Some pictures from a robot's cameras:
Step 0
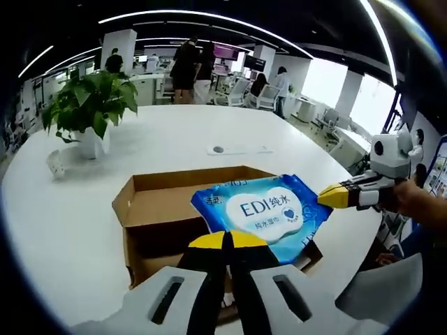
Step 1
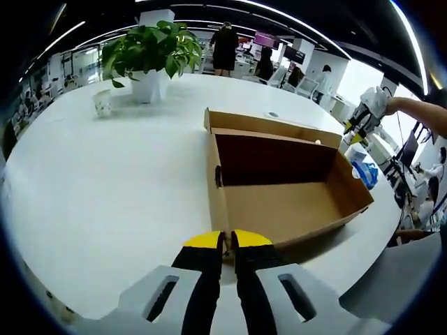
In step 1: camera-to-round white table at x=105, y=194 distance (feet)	0.6
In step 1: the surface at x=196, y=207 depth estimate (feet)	0.7
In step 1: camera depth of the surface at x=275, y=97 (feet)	2.5
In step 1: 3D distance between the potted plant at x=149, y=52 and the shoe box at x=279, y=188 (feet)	1.6
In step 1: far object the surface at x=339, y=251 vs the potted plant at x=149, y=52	potted plant at x=149, y=52
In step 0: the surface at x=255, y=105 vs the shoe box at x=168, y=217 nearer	shoe box at x=168, y=217
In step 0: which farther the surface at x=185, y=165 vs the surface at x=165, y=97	surface at x=165, y=97
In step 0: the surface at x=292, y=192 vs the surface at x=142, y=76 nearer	surface at x=292, y=192
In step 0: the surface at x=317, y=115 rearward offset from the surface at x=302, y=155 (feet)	11.6
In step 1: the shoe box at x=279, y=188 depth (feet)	0.9
